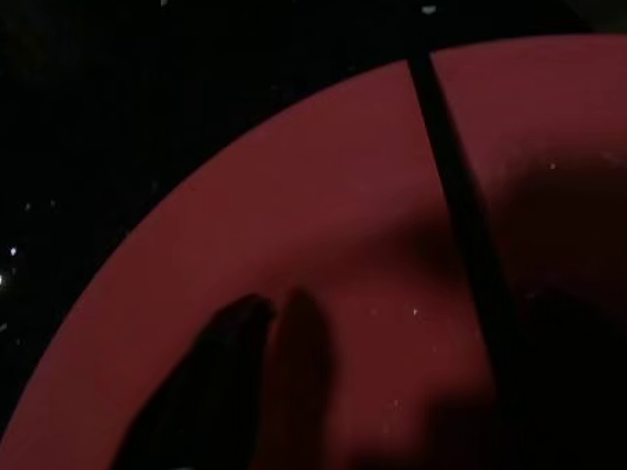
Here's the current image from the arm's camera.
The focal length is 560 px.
Out of the spot at pixel (468, 444) and the spot at pixel (396, 69), which is closer in?
Options: the spot at pixel (396, 69) | the spot at pixel (468, 444)
the spot at pixel (468, 444)
Out of the spot at pixel (274, 257) and the spot at pixel (492, 333), which is closer in?
Options: the spot at pixel (492, 333) | the spot at pixel (274, 257)
the spot at pixel (492, 333)
Now find how far the spot at pixel (274, 257) is from the spot at pixel (464, 450).
Options: 11.1 cm | 6.1 cm
6.1 cm
